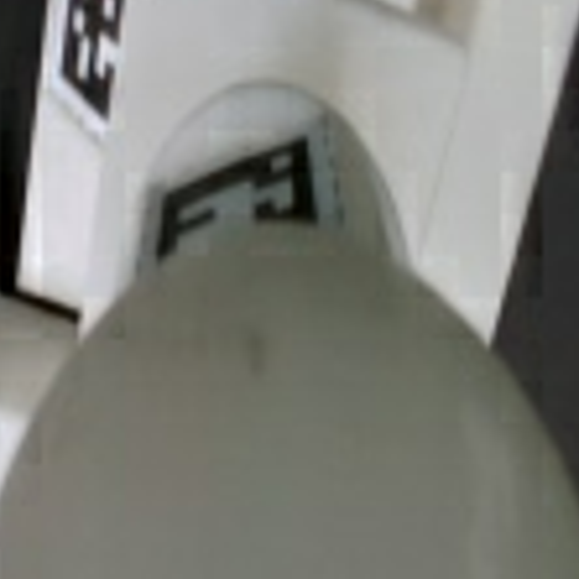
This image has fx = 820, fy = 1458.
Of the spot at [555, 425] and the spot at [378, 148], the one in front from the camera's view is the spot at [378, 148].
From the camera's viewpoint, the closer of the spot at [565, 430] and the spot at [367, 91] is the spot at [367, 91].
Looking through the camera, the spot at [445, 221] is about 183 millimeters away.
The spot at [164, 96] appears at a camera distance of 134 millimeters.
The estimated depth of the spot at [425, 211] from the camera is 145 millimeters.
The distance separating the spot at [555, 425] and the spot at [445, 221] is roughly 70 millimeters.
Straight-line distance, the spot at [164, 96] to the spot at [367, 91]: 34 millimeters.
